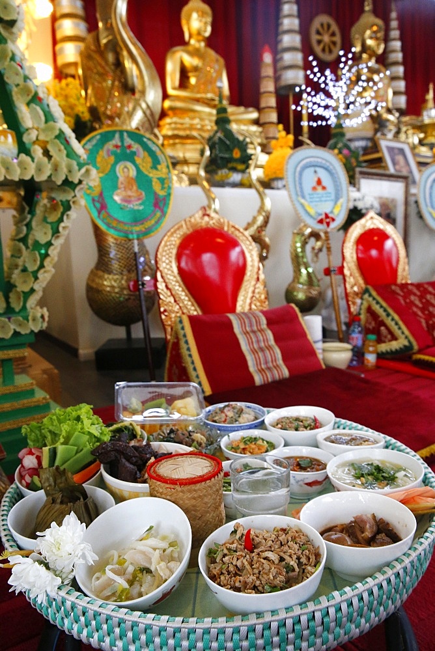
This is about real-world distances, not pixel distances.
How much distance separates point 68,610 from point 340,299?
3512mm

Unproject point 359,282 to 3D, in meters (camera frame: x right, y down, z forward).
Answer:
(0.82, -0.25, 2.85)

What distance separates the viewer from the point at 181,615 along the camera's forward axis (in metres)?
0.61

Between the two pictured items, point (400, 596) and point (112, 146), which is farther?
point (112, 146)

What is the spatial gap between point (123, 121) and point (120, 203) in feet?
5.23

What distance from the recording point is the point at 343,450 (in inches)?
38.3

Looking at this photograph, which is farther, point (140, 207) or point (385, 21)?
point (385, 21)

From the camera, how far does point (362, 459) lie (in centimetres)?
94

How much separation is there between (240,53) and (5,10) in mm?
5696

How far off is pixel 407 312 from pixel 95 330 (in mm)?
2060

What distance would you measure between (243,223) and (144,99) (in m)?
1.14

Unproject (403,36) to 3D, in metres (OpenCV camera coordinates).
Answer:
(2.96, -4.60, 7.81)

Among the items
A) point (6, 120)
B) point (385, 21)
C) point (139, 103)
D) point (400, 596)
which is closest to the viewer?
point (400, 596)

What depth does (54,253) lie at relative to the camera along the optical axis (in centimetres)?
141

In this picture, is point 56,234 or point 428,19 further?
point 428,19

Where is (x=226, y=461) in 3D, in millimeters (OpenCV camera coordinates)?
(18, 273, 988)

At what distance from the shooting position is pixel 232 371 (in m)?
1.88

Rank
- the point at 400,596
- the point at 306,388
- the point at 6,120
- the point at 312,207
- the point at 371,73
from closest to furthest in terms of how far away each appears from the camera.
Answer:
the point at 400,596 < the point at 6,120 < the point at 306,388 < the point at 312,207 < the point at 371,73

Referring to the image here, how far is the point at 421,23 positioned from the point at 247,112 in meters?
5.07

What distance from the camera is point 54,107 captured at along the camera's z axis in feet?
4.32

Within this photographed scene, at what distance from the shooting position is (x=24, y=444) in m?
1.46

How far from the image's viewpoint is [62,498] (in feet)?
2.52

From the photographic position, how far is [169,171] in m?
2.19
